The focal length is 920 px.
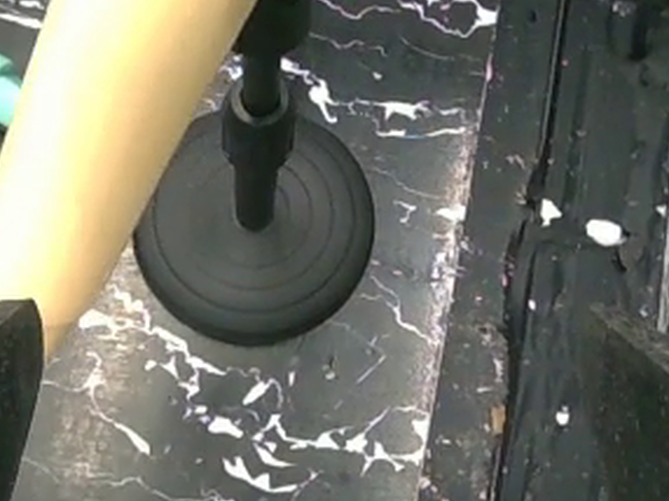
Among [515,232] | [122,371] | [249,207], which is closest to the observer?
[249,207]

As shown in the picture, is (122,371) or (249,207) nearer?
(249,207)

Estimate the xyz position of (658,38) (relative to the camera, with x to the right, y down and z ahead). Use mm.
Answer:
(167, -109, 469)

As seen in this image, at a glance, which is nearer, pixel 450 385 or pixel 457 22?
pixel 450 385

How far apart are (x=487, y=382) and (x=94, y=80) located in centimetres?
30.4

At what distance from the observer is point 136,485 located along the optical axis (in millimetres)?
391

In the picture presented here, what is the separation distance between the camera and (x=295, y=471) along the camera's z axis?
1.310 feet

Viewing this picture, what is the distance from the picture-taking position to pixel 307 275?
1.367ft

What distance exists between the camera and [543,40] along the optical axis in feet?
1.521

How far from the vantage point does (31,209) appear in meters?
0.176

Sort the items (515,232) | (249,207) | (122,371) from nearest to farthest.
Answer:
(249,207), (122,371), (515,232)

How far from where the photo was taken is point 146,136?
6.52 inches

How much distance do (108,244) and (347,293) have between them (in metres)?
0.238

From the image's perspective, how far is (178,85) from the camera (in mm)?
159

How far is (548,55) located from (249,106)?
237 millimetres

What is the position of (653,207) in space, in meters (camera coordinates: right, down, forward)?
(0.155, -0.021, 0.447)

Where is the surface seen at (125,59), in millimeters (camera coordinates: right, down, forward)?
(-35, -32, 152)

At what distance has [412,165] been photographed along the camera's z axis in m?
0.438

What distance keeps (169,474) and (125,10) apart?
284mm

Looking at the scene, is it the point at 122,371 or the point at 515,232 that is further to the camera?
the point at 515,232

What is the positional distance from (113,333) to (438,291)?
0.148 m

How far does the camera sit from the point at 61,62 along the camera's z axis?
6.18 inches
